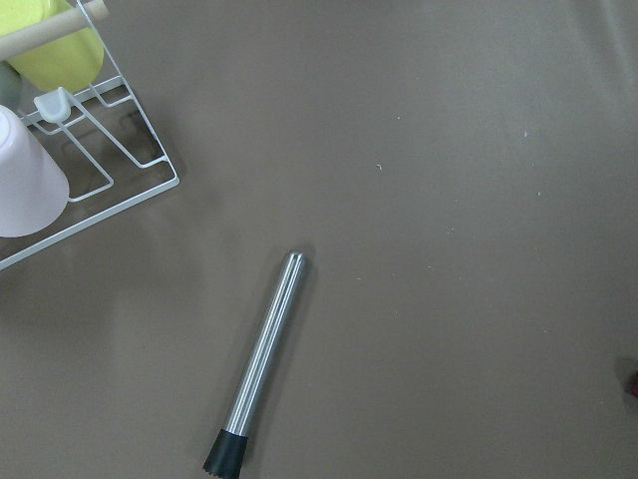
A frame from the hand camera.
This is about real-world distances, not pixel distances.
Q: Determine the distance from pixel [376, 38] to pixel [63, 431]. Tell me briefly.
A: About 515 millimetres apart.
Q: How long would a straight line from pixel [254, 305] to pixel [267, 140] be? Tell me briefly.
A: Best guess: 176 millimetres.
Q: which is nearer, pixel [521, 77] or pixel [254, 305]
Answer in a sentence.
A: Pixel [254, 305] is closer.
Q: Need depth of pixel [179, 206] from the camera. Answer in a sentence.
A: I'd say 466 millimetres.
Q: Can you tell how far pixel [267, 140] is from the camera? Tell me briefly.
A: Around 494 millimetres.
